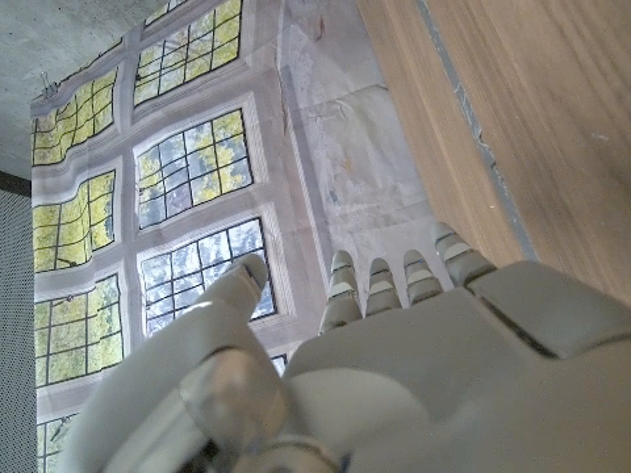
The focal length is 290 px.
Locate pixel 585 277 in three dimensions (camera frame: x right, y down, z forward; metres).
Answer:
(0.155, 0.022, 0.154)

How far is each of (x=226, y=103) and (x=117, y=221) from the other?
13.11 inches

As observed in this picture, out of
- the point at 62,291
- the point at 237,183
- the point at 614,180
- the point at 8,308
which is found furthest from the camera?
the point at 8,308

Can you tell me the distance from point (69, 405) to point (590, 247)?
867 millimetres

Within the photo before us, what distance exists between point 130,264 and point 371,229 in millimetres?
497

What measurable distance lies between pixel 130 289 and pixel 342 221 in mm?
450

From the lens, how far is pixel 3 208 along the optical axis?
1.335 meters

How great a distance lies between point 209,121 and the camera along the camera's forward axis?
0.645 meters

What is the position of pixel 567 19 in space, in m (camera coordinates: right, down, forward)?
(0.110, -0.087, 0.121)

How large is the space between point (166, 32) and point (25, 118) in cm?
84.1

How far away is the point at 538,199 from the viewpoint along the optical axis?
0.178 meters

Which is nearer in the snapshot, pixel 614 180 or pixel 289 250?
pixel 614 180

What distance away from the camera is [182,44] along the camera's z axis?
75.2 cm

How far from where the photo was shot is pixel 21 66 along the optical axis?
41.96 inches

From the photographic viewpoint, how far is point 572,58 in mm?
123

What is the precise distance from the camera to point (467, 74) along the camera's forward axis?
225mm

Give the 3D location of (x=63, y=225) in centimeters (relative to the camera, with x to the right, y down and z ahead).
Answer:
(-61.0, -2.4, 77.2)

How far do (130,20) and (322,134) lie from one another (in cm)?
83.1

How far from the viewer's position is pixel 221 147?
618 mm

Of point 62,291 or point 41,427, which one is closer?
point 41,427

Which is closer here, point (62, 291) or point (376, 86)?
point (376, 86)

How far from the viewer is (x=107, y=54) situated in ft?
2.863

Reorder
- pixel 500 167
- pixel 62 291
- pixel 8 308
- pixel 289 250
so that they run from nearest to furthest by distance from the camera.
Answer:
pixel 500 167 → pixel 289 250 → pixel 62 291 → pixel 8 308
